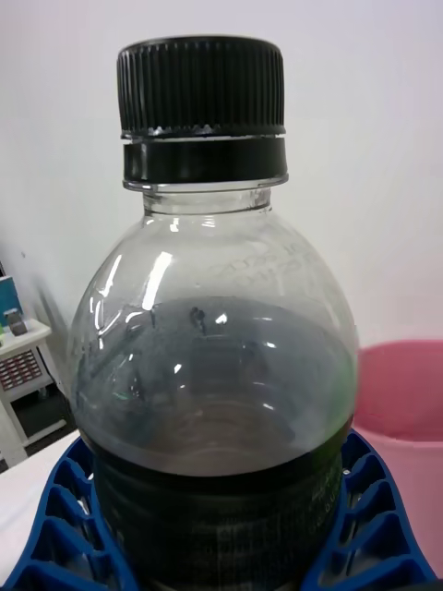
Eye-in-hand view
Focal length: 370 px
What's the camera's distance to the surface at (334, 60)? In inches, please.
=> 13.6 in
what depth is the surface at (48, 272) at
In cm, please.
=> 151.5 cm
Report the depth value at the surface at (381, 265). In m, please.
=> 0.387 m
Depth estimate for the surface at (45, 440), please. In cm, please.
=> 266.1 cm
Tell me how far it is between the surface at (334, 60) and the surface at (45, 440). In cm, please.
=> 298.6 cm
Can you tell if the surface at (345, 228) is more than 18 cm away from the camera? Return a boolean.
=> true
